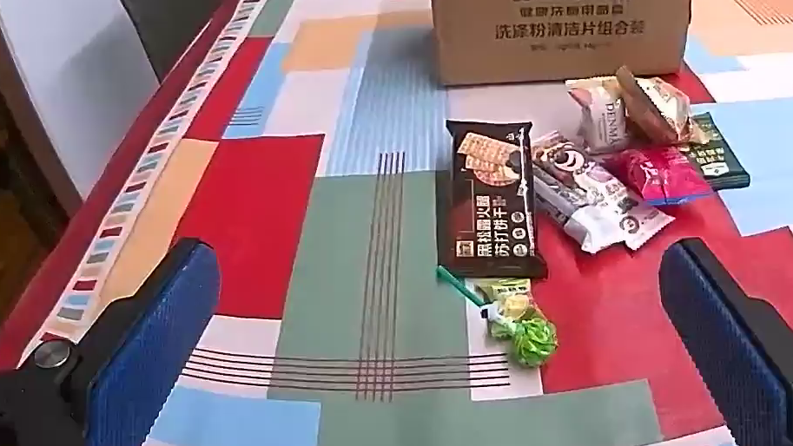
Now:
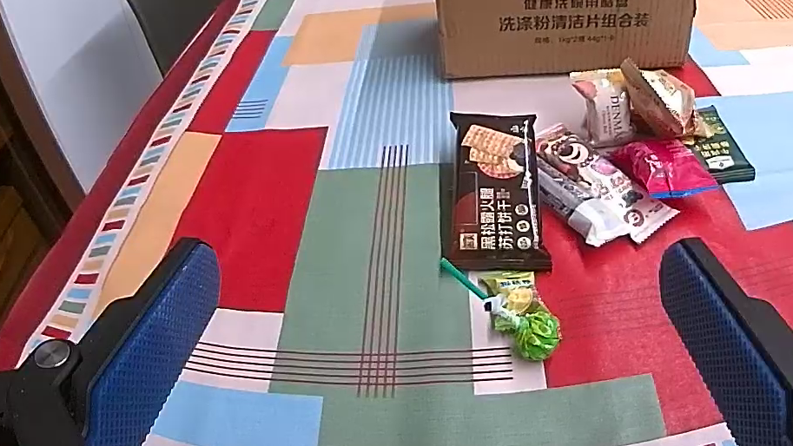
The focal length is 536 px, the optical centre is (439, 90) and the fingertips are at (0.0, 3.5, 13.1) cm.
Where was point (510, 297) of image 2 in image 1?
[506, 303]
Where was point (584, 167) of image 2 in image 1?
[580, 175]
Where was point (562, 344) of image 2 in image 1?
[559, 350]
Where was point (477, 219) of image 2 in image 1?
[473, 226]
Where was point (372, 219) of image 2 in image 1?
[369, 225]
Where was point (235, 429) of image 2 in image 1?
[234, 434]
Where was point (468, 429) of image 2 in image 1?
[465, 435]
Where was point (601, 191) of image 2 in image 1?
[597, 198]
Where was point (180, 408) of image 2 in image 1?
[178, 414]
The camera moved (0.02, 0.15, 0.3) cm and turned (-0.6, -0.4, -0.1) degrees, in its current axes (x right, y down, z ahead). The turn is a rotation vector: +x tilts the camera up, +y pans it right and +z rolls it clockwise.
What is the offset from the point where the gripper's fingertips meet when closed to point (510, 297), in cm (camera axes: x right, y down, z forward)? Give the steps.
In image 1: (506, 303)
Lens distortion: small
Corrected for the turn = (506, 303) rotated by (0.6, 0.4, 0.1) degrees = (509, 297)
Shift in x = 509 - 510 = -1 px, too small to triangulate
Estimated depth ~ 27.2 cm
Right of the camera ~ 3.8 cm
Down from the camera ~ 11.1 cm
From the fingertips = (right, down, depth) - fingertips = (3.8, 11.1, 27.2) - (0.0, 3.5, 13.1) = (3.8, 7.6, 14.1) cm
If I closed now, would that point be between the fingertips? no
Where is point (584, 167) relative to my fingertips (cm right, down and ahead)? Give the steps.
In image 1: (580, 175)
Lens distortion: small
Corrected for the turn = (580, 175) rotated by (0.6, 0.4, 0.1) degrees = (584, 170)
Shift in y = 170 - 167 = 3 px, too small to triangulate
Estimated depth ~ 35.8 cm
Right of the camera ~ 10.1 cm
Down from the camera ~ 5.3 cm
From the fingertips = (right, down, depth) - fingertips = (10.1, 5.3, 35.8) - (0.0, 3.5, 13.1) = (10.1, 1.8, 22.7) cm
If I closed now, would that point be between the fingertips? no
